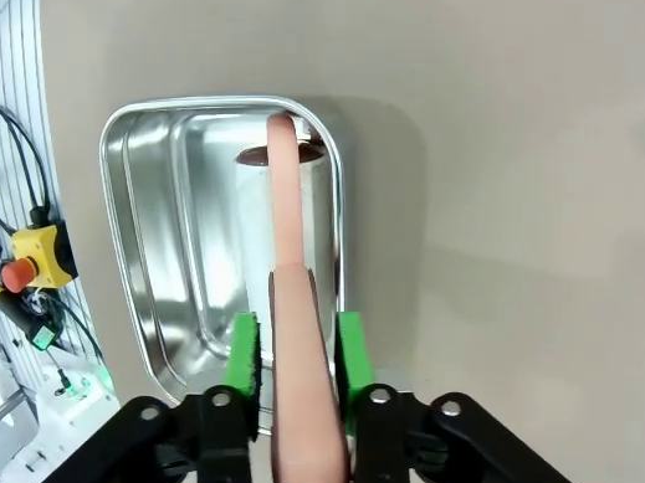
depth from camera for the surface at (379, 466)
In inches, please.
3 in
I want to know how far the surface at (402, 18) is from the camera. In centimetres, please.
19 cm
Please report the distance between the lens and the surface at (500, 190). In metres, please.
0.21 m
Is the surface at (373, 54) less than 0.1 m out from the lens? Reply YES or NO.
NO
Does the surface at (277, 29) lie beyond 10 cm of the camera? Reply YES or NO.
YES
